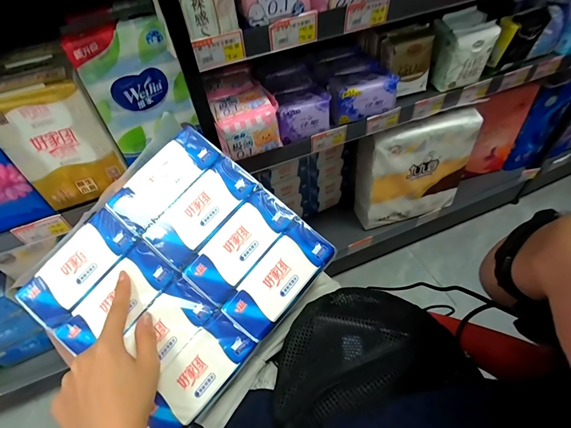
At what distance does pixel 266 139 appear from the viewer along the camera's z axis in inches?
21.90

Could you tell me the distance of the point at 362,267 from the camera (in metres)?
0.956

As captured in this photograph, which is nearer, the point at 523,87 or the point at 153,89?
the point at 153,89

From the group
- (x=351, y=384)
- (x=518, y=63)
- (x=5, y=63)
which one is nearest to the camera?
(x=351, y=384)

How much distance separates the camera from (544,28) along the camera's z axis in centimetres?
69.3

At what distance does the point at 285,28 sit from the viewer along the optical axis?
45.2 centimetres

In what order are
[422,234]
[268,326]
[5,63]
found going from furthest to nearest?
1. [422,234]
2. [5,63]
3. [268,326]

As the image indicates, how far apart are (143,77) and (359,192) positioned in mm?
591

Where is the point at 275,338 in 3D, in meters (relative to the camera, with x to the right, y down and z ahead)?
(-0.012, 0.152, 0.394)

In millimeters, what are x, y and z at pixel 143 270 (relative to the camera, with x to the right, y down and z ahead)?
(-154, 61, 351)

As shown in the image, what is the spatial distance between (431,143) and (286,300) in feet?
1.866

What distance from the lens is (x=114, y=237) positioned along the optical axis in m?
0.354

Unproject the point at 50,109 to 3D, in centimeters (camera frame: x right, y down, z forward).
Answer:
(-32.3, -14.3, 44.5)

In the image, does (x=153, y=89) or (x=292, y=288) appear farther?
(x=153, y=89)

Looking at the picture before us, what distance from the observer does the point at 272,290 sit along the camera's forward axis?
13.68 inches

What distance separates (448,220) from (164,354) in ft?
3.264

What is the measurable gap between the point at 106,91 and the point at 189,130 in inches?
7.39

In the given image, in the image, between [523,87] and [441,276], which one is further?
[441,276]

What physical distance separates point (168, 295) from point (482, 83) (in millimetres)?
733

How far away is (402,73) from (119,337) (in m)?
0.651

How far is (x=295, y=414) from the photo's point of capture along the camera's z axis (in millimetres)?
312

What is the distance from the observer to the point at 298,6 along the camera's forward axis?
0.444 metres

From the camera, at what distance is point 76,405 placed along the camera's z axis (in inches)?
10.42
